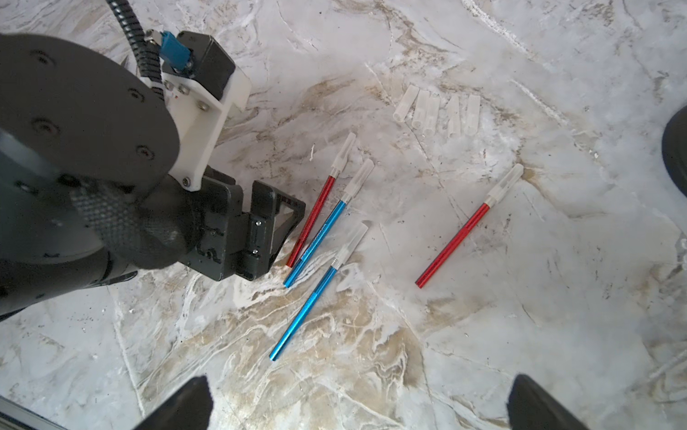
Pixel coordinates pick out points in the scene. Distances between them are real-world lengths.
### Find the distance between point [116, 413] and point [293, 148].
approx. 11.6 in

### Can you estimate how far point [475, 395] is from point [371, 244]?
approx. 5.7 in

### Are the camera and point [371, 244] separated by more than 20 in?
no

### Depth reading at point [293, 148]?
approx. 13.5 in

